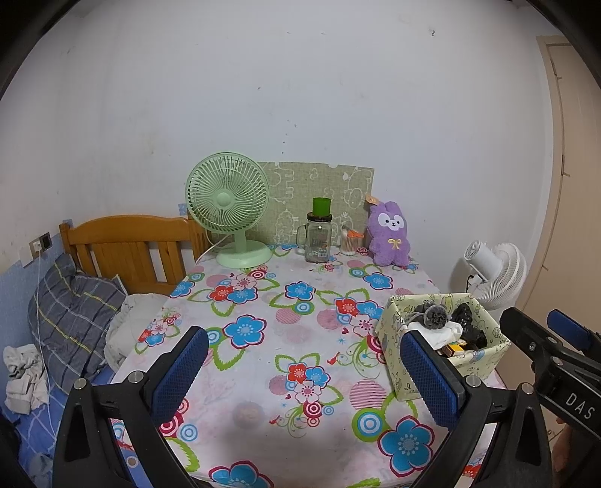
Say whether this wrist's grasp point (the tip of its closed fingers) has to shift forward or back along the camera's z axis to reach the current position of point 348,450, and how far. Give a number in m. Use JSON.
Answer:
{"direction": "forward", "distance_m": 0.089}

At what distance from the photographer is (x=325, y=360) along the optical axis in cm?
36.7

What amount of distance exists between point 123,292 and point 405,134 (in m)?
1.28

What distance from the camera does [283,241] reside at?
2.669 ft

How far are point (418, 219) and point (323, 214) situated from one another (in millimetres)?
396

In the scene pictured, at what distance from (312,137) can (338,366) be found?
0.64 meters

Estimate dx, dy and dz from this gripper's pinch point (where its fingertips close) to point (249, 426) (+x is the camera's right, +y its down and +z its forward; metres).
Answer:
(-0.072, 0.188, 0.119)

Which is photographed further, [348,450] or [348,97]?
[348,97]

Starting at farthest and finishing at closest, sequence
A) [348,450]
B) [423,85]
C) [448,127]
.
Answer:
[448,127]
[423,85]
[348,450]

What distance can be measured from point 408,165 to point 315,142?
1.070ft

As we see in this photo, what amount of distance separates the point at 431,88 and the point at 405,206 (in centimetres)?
47.5

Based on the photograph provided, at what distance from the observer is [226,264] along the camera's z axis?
0.66 meters

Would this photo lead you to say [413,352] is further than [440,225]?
No

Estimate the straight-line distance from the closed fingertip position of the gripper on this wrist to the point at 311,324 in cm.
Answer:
33.2

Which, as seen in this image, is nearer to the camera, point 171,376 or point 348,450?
point 171,376

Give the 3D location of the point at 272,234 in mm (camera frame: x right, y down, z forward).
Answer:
(-108, -99, 801)

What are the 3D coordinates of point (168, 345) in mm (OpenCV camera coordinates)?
(-257, 159, 366)

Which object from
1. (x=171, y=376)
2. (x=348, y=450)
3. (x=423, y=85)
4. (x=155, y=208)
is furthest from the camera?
(x=155, y=208)

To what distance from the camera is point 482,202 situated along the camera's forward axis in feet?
2.39

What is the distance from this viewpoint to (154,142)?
0.63 meters

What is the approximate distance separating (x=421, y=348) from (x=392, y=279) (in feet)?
1.83

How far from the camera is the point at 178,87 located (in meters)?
0.54

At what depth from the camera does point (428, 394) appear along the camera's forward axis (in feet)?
0.24

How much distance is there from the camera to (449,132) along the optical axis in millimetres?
619

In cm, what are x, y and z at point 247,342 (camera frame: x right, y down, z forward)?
(-10.1, 14.6, 39.7)

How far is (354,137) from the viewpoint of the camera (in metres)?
0.65

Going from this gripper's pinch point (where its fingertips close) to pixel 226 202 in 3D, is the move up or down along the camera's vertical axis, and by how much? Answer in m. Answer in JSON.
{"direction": "up", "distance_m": 0.177}
